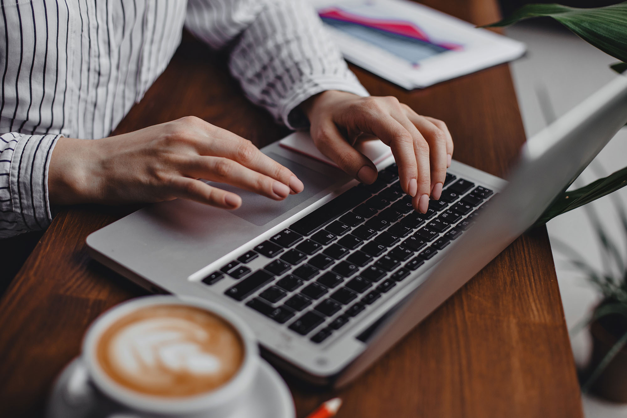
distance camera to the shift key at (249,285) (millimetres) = 489
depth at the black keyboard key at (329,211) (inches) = 23.2
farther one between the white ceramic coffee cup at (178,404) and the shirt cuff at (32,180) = shirt cuff
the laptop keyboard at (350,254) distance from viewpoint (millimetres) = 532
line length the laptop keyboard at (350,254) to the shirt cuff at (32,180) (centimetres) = 27.5
